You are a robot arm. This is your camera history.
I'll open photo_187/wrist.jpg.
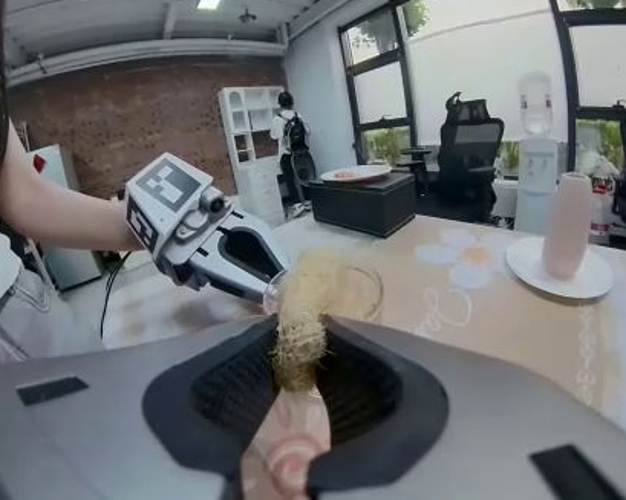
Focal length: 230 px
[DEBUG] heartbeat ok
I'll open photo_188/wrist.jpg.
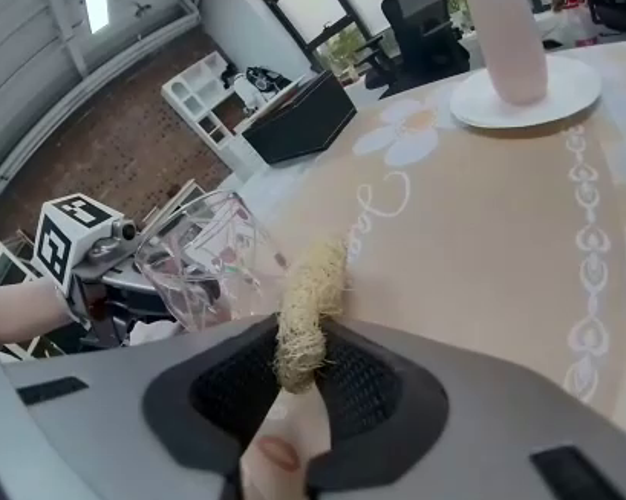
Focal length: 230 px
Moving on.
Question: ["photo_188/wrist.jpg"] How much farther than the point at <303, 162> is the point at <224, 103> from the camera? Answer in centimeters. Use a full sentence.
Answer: Behind the point at <303, 162>, at a greater camera distance, sits the point at <224, 103>, by 231.7 centimeters.

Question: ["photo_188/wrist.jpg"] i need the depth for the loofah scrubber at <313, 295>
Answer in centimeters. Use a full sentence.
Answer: The range from the camera to the loofah scrubber at <313, 295> is 11.7 centimeters.

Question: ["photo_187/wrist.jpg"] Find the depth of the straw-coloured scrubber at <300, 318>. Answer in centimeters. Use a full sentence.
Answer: The straw-coloured scrubber at <300, 318> is at a depth of 10.1 centimeters.

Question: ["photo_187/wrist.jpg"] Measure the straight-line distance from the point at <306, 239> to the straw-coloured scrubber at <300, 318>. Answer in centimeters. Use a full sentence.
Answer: A string stretched from the point at <306, 239> to the straw-coloured scrubber at <300, 318> would measure 37.5 centimeters.

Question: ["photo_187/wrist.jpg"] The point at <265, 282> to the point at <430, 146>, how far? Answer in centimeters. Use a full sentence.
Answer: Between the point at <265, 282> and the point at <430, 146>, the distance is 276.1 centimeters.

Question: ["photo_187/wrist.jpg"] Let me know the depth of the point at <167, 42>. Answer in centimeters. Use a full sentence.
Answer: Measured from the camera, the point at <167, 42> is 173.5 centimeters away.

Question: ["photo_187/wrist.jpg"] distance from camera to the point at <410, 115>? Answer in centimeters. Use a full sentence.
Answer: Relative to the camera, the point at <410, 115> sits at a depth of 227.7 centimeters.

